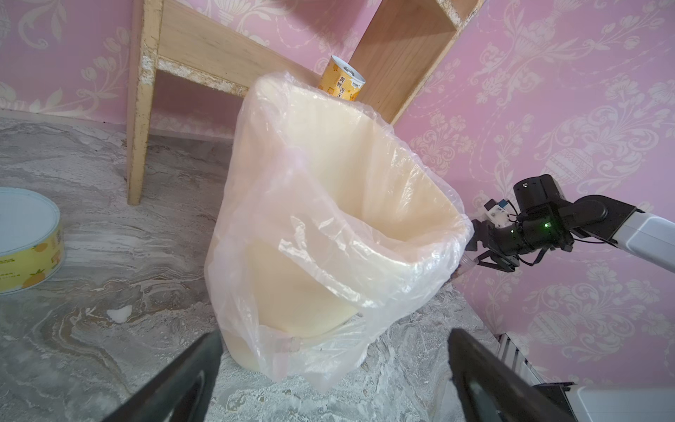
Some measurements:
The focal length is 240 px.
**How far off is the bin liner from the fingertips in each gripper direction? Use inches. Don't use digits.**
Right zero inches, then up one inch, then forward two inches

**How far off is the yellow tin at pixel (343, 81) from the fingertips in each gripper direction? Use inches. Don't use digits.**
Right one inch, then up three inches, then forward sixteen inches

